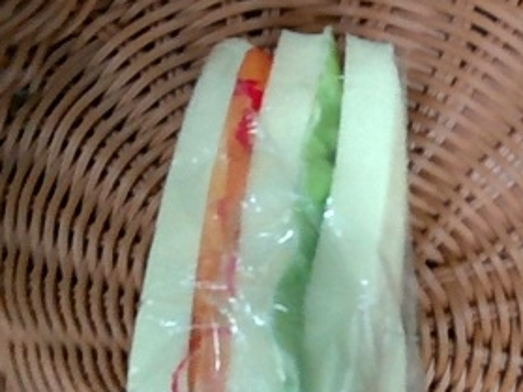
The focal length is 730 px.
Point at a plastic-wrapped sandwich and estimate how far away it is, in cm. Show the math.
Location: (270, 347)
Edges: (140, 310), (409, 322)
Span in the image = √((409 − 140)² + (322 − 310)²) = 269 px
True span ≈ 5.2 cm
Distance = focal length × true span / span in the image = 730 × 5.2 / 269 = 14.1 cm
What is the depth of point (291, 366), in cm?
13.3
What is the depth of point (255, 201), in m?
0.145
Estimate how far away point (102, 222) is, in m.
0.211
